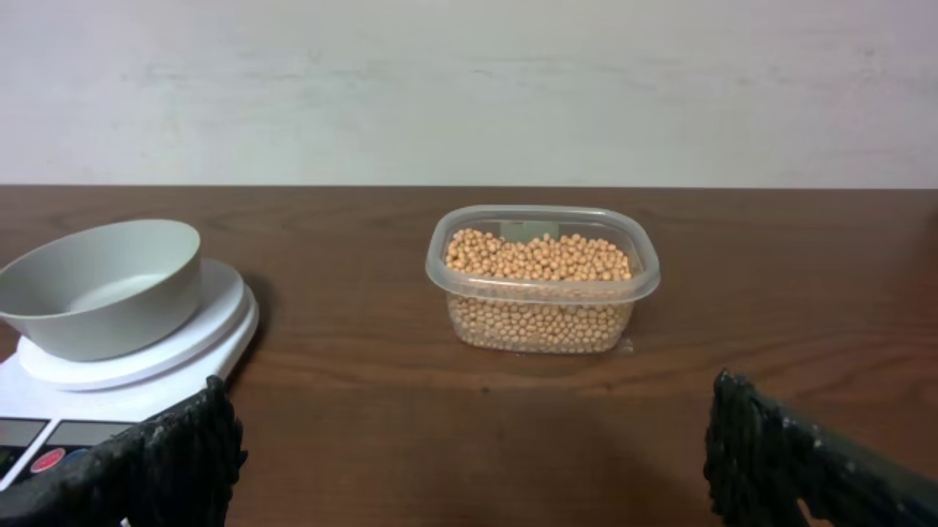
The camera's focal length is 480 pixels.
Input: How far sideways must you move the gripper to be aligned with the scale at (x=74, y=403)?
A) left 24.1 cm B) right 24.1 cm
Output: A) left 24.1 cm
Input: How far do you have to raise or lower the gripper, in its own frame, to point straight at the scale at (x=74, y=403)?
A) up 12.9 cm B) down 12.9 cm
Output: B) down 12.9 cm
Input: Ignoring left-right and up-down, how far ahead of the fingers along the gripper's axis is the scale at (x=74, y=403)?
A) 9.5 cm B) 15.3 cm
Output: B) 15.3 cm
